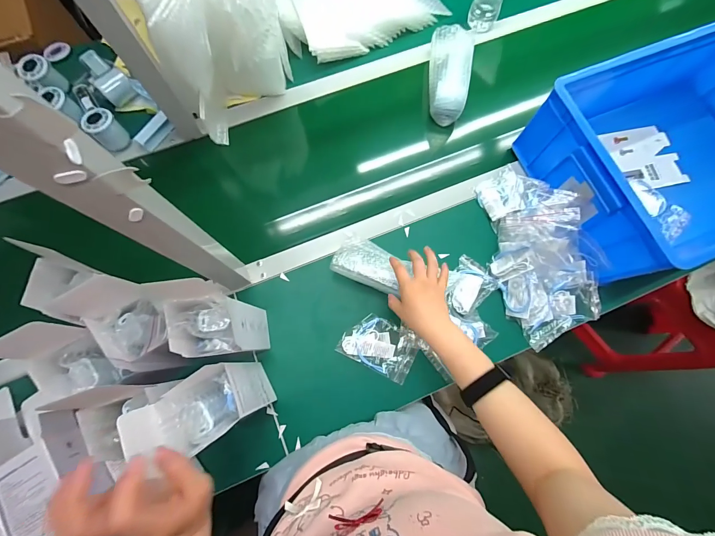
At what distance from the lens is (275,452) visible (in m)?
0.53

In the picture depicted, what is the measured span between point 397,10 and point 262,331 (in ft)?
2.36

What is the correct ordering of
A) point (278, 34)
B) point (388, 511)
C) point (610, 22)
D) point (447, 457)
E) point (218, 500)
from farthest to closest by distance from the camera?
point (610, 22)
point (278, 34)
point (218, 500)
point (447, 457)
point (388, 511)

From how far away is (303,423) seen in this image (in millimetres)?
536

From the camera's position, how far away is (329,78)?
0.70 meters

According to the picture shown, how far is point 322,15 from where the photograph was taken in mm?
650

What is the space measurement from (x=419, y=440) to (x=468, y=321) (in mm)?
223

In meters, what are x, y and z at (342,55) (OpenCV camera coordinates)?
(-0.033, -0.462, 0.692)

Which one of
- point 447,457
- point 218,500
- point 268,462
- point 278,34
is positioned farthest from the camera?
point 278,34

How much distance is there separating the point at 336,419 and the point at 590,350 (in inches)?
42.91

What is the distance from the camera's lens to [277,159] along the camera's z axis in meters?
0.80

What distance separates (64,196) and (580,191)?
2.255 feet

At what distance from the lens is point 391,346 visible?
0.56m

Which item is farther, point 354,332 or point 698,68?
point 698,68

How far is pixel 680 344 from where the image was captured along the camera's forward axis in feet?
3.40

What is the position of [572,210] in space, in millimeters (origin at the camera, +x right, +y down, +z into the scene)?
(351, -93, 517)

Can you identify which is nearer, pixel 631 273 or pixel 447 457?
pixel 447 457

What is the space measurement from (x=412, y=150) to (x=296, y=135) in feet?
1.79

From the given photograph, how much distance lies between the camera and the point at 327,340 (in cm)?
58.4

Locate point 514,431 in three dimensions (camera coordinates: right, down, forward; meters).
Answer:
(0.175, 0.182, 0.353)

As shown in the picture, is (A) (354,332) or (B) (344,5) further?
(B) (344,5)

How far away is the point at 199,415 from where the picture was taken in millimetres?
373

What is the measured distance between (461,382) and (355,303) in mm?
246
